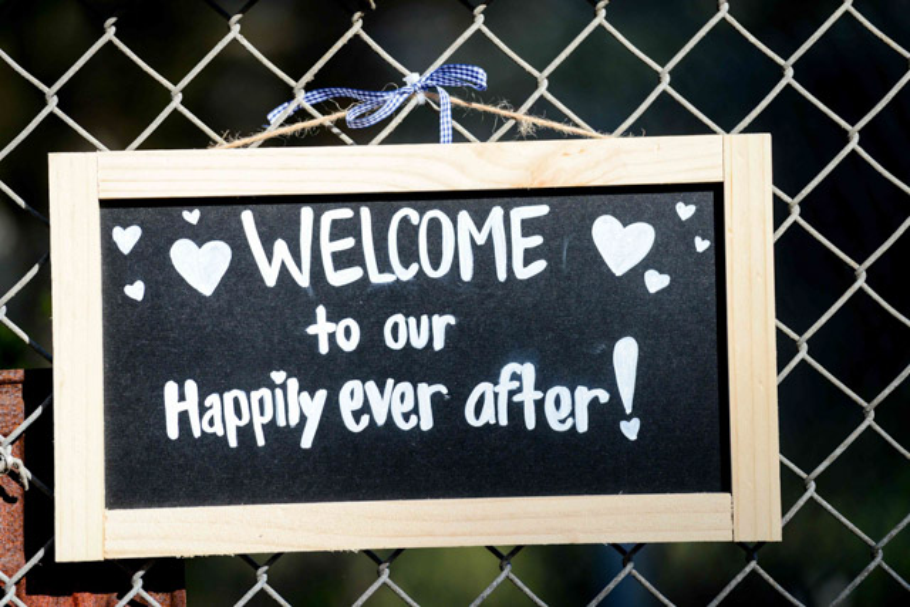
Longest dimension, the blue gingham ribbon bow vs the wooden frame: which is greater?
wooden frame
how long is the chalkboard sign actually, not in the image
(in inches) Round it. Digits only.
15
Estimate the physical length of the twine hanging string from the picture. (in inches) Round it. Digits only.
9
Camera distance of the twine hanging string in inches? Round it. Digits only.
33
